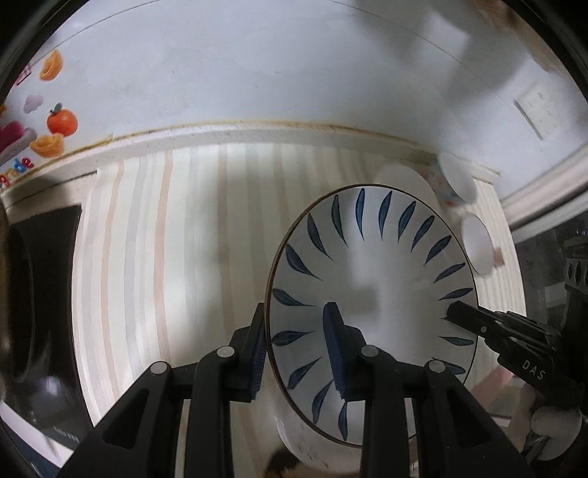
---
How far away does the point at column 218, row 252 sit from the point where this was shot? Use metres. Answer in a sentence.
The distance between the camera and the point at column 218, row 252 comes out to 0.254 m.
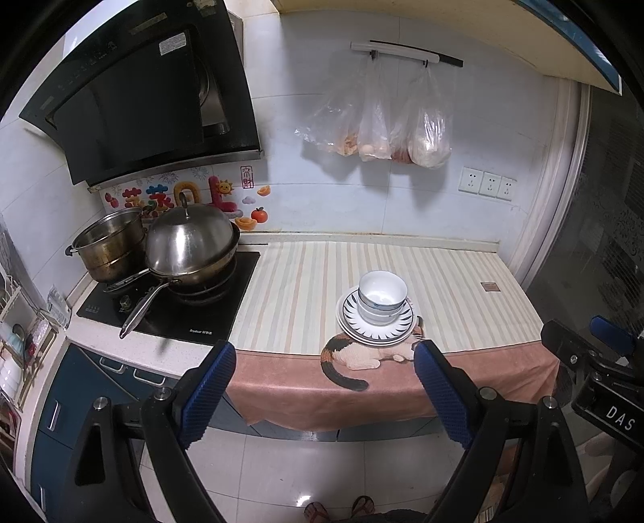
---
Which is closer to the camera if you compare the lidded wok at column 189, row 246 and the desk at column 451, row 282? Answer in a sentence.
Between the lidded wok at column 189, row 246 and the desk at column 451, row 282, the lens is nearest to the lidded wok.
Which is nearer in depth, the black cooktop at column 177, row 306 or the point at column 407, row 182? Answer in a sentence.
When the black cooktop at column 177, row 306 and the point at column 407, row 182 are compared by distance to the camera, the closer is the black cooktop at column 177, row 306.
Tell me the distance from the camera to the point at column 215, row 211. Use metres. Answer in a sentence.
Looking through the camera, the point at column 215, row 211 is about 0.653 m away.
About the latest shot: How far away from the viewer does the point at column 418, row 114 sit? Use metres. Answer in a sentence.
The picture puts the point at column 418, row 114 at a depth of 0.527 m.
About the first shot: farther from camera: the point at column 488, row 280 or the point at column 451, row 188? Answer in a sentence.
Given the point at column 488, row 280 and the point at column 451, row 188, the farther one from the lens is the point at column 488, row 280.
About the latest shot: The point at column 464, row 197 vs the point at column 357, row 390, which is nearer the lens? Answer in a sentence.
In the depth comparison of the point at column 464, row 197 and the point at column 357, row 390, the closer one is the point at column 357, row 390.
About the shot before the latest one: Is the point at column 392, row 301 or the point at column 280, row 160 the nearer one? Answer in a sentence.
Looking at the point at column 392, row 301 and the point at column 280, row 160, what sits nearer the lens is the point at column 392, row 301.
